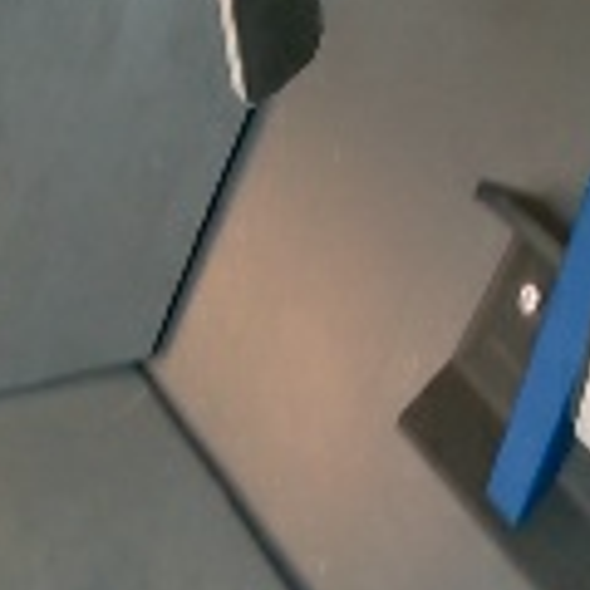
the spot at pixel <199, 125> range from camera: 18.5 inches.
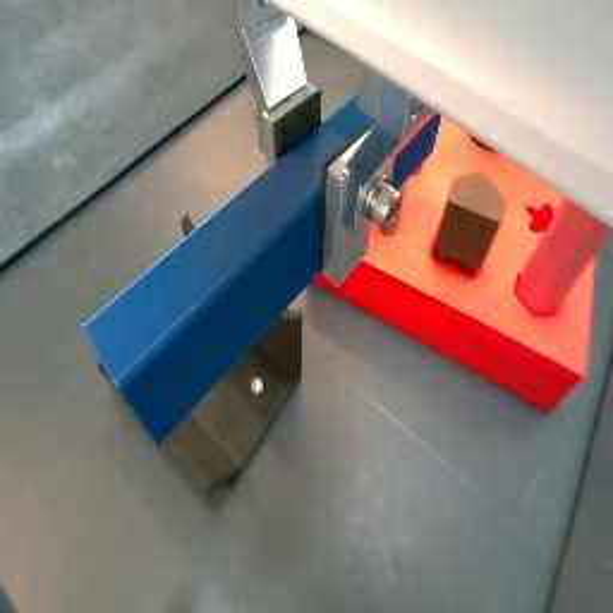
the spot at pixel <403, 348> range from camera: 13.2 inches.
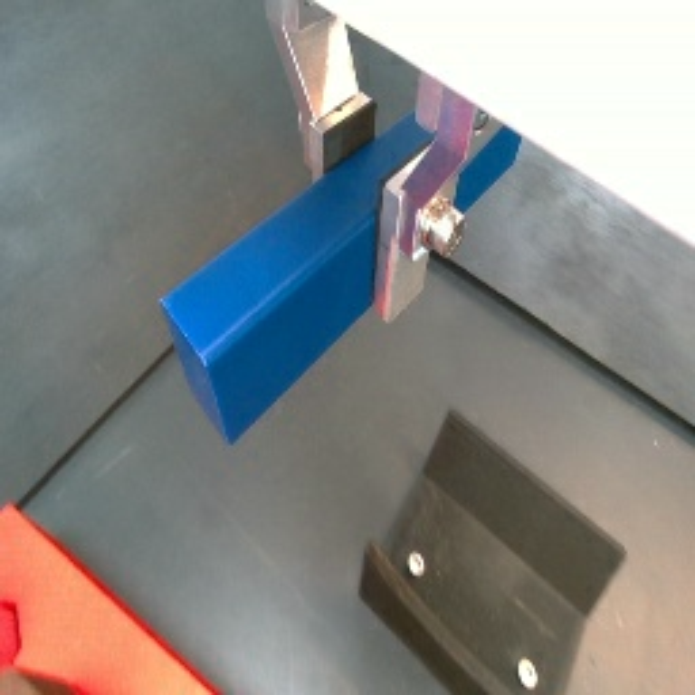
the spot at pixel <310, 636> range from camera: 10.3 inches.
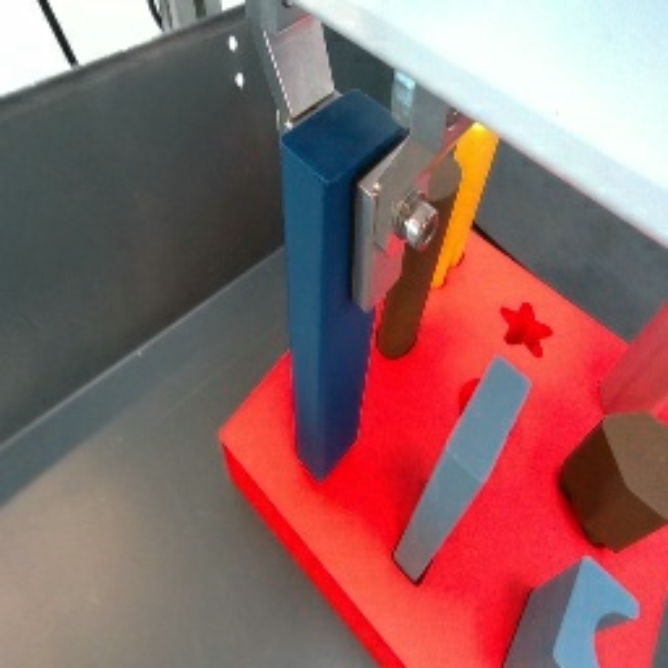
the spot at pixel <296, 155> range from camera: 4.4 inches.
